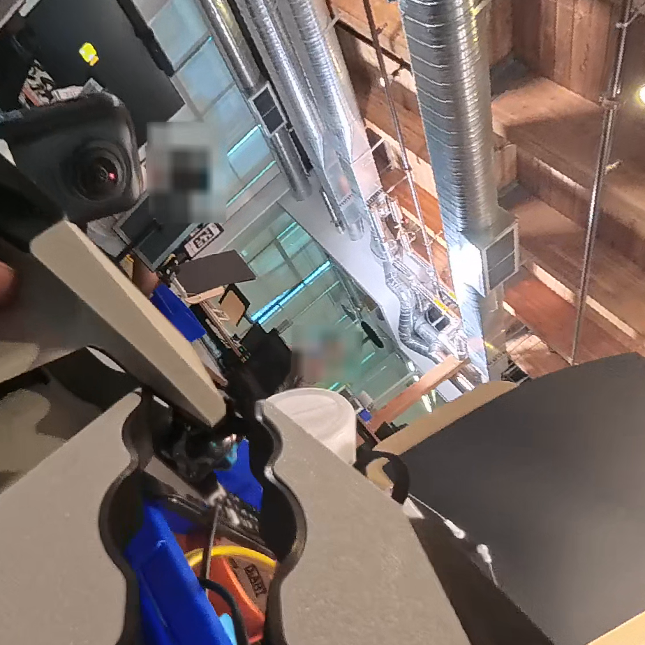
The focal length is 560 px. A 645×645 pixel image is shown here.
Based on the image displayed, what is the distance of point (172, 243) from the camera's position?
7.788 feet

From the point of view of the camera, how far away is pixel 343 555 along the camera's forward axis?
3.27 inches

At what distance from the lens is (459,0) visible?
10.933 ft

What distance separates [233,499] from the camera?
375mm

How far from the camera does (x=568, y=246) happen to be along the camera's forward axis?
5.25 metres

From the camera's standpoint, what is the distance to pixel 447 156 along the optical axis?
13.865 ft

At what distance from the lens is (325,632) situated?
0.225ft
